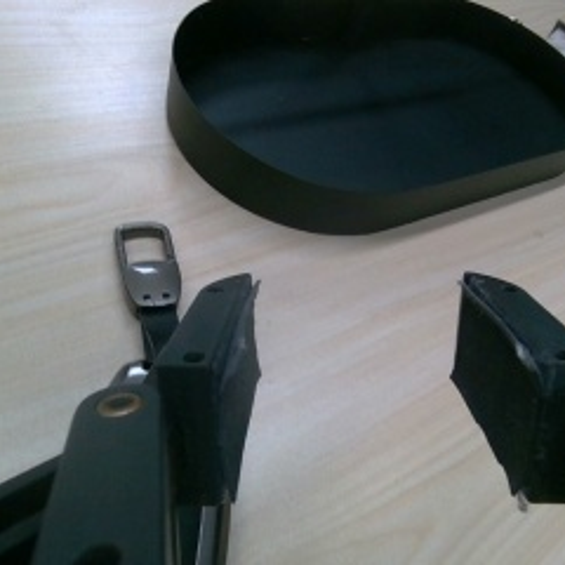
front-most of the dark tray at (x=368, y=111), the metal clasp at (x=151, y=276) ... metal clasp
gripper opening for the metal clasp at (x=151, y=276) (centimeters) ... 2.0
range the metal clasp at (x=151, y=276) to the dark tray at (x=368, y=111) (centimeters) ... 17.7
